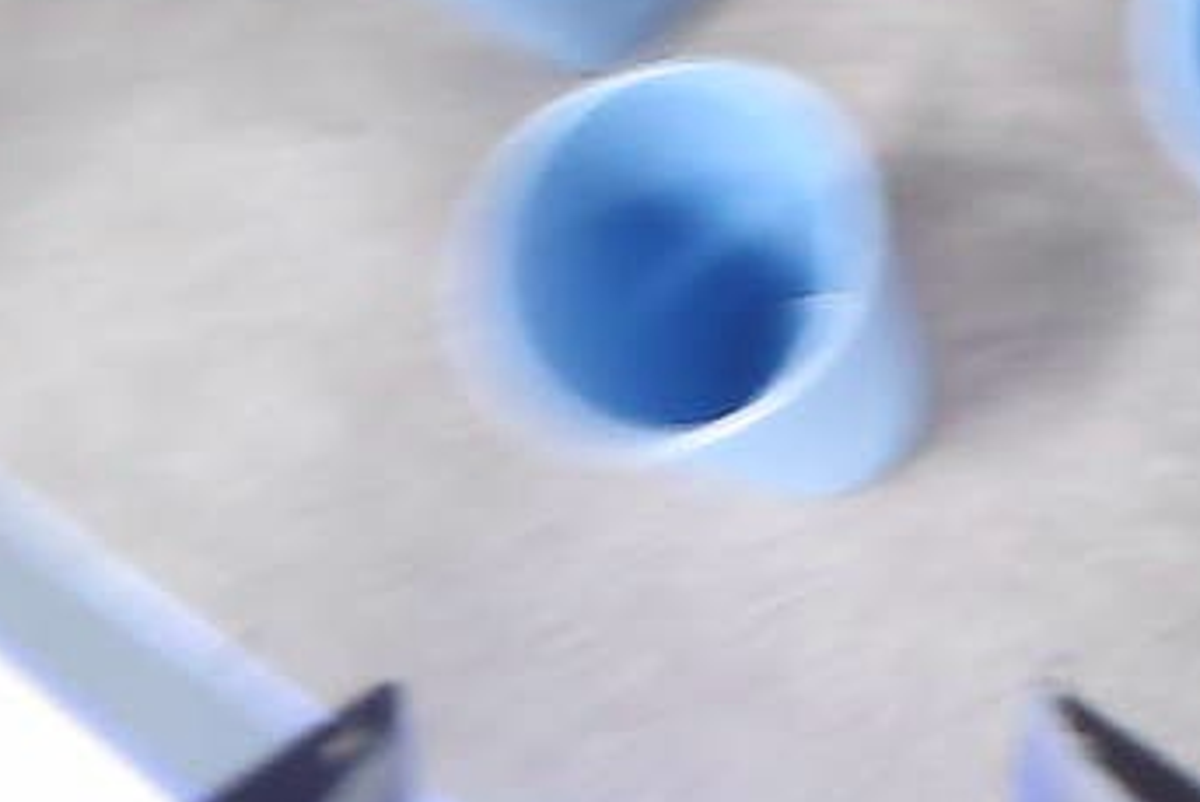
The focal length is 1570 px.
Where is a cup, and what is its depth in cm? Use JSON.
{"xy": [680, 274], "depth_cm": 38.7}
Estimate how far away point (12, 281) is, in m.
0.514
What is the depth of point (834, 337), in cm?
29.4
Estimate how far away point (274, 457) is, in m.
0.463
